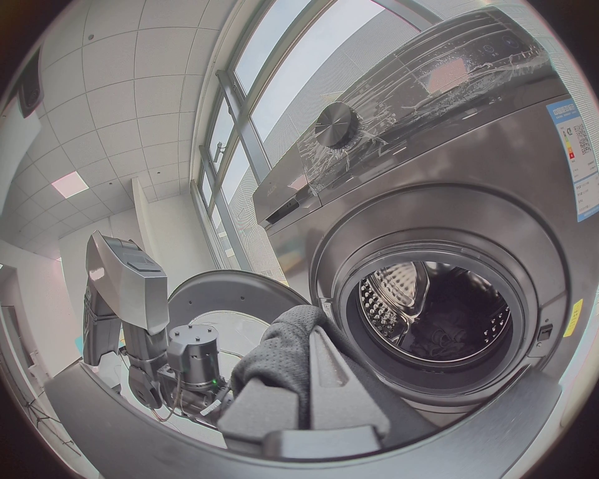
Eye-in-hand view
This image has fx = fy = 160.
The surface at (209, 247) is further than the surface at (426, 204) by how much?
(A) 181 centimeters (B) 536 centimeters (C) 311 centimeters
C
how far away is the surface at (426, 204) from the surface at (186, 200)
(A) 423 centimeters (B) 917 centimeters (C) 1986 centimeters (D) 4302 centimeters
A
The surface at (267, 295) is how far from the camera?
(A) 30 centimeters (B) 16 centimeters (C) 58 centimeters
A
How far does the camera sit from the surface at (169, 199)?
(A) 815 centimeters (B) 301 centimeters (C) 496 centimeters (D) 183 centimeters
B
